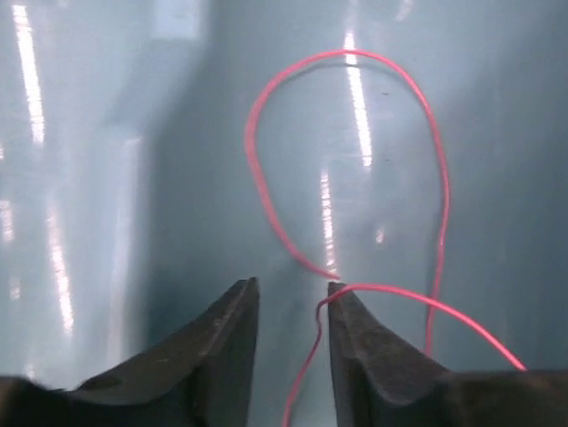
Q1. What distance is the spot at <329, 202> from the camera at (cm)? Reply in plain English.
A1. That's 17.1cm.

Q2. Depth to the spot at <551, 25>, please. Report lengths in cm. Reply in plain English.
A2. 13.2cm.

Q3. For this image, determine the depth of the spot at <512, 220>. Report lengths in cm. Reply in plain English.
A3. It's about 14.7cm away.

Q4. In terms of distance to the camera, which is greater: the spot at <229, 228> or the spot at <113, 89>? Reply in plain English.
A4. The spot at <113, 89> is the more distant one.

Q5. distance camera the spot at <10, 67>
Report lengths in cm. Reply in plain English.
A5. Approximately 19.6cm.

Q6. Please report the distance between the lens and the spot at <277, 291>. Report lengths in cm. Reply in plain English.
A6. Maybe 17.1cm.

